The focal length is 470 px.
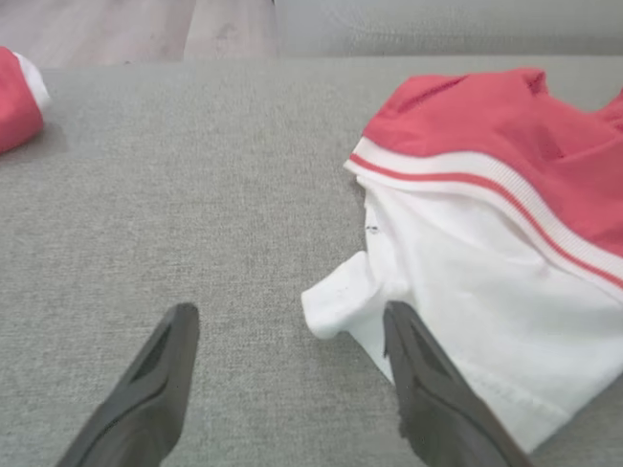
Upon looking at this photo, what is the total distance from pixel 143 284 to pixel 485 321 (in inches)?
4.76

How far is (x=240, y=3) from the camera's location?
5.431 feet

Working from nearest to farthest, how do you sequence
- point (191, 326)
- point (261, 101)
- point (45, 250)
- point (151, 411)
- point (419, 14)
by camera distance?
point (151, 411) → point (191, 326) → point (45, 250) → point (261, 101) → point (419, 14)

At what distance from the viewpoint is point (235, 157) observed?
238mm

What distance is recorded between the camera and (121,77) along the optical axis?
12.86 inches

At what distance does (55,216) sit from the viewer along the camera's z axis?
20.2 cm

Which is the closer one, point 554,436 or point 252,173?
point 554,436

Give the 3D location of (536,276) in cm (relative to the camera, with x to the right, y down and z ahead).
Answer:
(7.1, 1.4, 15.1)

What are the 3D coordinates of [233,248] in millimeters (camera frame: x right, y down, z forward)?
(-32, 6, 189)

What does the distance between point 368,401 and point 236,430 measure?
42 millimetres

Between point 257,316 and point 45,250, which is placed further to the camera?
point 45,250

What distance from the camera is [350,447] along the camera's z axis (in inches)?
5.25

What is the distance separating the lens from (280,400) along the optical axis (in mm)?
142

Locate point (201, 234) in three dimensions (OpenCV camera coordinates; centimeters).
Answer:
(-4.6, 0.1, 19.4)

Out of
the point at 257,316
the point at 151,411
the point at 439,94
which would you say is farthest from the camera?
the point at 439,94

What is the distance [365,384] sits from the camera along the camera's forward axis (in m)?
0.147

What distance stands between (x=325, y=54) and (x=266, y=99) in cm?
30.8

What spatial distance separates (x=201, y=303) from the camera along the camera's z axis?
0.552ft

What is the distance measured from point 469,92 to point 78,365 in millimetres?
183

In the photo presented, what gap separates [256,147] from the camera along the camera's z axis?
9.65 inches

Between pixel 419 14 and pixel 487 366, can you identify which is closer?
pixel 487 366

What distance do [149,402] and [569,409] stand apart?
0.388 feet

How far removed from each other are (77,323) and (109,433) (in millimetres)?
105
